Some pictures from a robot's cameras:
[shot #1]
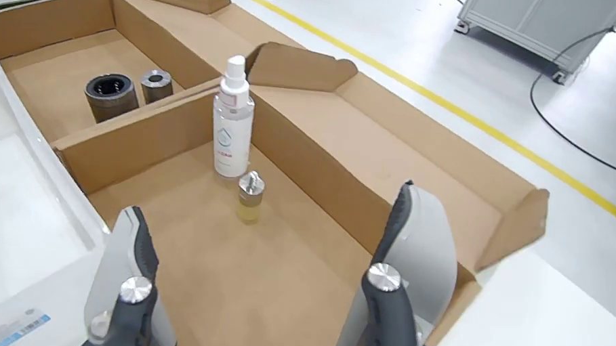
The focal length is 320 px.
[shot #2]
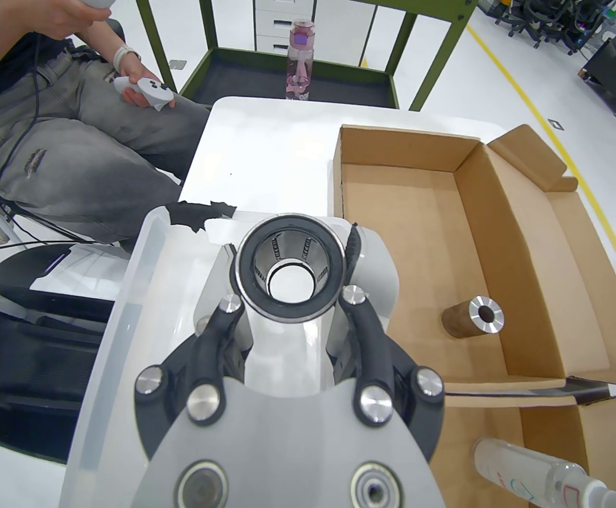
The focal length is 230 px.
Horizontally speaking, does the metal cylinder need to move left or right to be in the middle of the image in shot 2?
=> Left.
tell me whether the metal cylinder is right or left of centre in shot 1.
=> Left.
